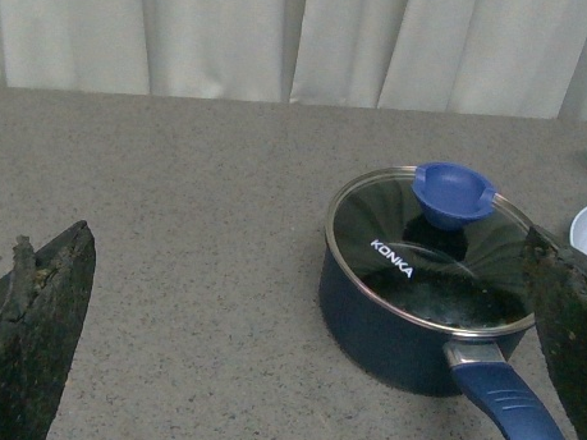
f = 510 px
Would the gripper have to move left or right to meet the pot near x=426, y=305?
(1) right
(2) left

(1) right

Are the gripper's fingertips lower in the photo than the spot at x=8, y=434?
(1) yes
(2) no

(2) no

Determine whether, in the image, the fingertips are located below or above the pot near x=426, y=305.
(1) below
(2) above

(2) above

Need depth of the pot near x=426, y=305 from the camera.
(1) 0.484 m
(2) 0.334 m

(2) 0.334 m

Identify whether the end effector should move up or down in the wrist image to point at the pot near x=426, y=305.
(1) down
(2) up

(1) down

